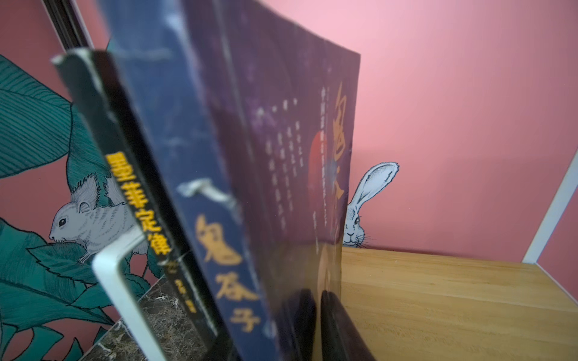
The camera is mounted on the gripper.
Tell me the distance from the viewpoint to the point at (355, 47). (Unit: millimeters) 309 mm
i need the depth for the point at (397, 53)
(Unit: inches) 11.7 in
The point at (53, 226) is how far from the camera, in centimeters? 39.9 cm
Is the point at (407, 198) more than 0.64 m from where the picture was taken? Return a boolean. false
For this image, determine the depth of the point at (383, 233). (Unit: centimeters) 40.8 cm
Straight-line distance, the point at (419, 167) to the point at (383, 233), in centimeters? 13.9 cm
